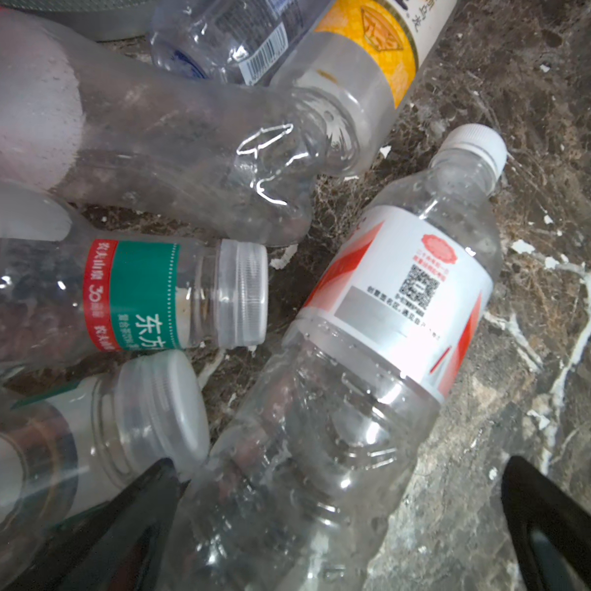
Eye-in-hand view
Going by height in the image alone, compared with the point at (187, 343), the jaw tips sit lower.
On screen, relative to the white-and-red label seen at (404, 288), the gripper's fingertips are lower.
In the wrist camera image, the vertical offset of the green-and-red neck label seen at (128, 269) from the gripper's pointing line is 4.3 cm up.
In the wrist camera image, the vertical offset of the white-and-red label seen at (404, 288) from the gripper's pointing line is 3.6 cm up.
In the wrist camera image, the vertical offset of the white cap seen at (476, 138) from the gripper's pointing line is 7.6 cm up.
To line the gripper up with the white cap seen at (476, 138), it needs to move 6.7 cm to the right.
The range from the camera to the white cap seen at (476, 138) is 15.5 cm.
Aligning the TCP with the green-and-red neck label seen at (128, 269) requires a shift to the left.
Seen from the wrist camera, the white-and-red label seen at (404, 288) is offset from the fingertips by 2.4 cm to the right.
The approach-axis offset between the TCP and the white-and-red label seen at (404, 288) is 3.9 cm.
